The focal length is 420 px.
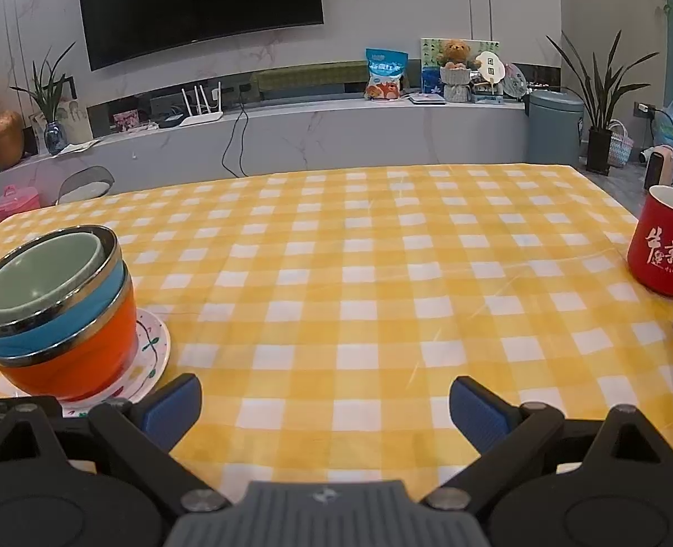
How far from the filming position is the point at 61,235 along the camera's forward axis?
0.842 feet

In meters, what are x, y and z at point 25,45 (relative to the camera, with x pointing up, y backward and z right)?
(1.265, -1.549, -1.691)

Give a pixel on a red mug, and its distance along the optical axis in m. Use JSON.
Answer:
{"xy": [671, 251], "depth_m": 0.283}

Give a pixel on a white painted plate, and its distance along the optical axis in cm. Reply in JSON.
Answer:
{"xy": [152, 351], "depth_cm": 28.5}

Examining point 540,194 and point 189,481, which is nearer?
point 189,481

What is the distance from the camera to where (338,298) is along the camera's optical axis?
354 mm

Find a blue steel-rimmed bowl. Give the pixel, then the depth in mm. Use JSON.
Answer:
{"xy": [54, 337], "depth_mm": 190}

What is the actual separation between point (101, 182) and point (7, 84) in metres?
1.29

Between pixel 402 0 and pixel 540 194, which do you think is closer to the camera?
pixel 540 194

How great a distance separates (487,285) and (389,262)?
96mm

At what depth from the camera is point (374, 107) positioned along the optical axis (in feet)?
5.24

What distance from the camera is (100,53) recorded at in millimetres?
1560

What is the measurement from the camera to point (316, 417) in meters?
0.25

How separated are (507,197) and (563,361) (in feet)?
0.98

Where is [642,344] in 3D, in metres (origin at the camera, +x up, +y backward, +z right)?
(-0.055, -0.264, 0.244)

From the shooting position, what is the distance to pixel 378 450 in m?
0.23

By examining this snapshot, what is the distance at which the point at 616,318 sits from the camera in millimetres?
293

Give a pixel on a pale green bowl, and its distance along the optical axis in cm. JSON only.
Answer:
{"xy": [40, 275], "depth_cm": 24.4}

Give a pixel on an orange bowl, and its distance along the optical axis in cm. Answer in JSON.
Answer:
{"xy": [76, 364], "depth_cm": 20.6}

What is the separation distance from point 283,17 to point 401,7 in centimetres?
51.6

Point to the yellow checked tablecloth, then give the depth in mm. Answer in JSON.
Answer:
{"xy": [362, 261], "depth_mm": 399}

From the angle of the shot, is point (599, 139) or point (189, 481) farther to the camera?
point (599, 139)

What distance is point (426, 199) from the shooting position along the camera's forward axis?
1.684ft
